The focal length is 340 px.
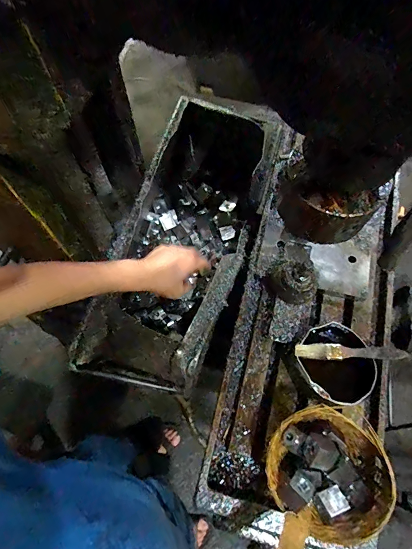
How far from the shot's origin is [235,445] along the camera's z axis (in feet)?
1.575

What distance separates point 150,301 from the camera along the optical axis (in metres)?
0.658

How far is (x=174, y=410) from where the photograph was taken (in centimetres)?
128.9

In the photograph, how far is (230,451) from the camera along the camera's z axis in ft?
1.564

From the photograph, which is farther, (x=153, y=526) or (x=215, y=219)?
(x=215, y=219)

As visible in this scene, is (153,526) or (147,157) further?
(147,157)

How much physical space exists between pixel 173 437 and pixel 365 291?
0.986 m

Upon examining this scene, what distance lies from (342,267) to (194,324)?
0.261 m

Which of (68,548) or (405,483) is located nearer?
(68,548)

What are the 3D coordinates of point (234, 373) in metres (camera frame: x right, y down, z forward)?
(0.044, 0.153, 0.525)

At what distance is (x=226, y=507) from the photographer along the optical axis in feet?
1.461

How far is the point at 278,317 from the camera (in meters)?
0.508

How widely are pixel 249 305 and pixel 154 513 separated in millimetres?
312

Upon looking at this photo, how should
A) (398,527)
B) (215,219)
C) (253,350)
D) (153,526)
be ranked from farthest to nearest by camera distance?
(398,527) → (215,219) → (253,350) → (153,526)

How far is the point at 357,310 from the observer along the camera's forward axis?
54.4 cm

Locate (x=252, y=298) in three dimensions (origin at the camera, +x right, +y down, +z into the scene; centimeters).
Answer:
(7.8, 4.0, 56.5)

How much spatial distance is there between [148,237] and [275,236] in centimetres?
24.2

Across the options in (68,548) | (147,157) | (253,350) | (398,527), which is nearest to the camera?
(68,548)

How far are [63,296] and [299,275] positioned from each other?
308 mm

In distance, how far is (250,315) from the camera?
55.9 centimetres

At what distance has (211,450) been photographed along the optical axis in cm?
47.6

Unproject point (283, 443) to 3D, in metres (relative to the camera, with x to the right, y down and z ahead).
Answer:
(0.099, 0.216, 0.435)

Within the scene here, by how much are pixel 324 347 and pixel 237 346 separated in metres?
0.135
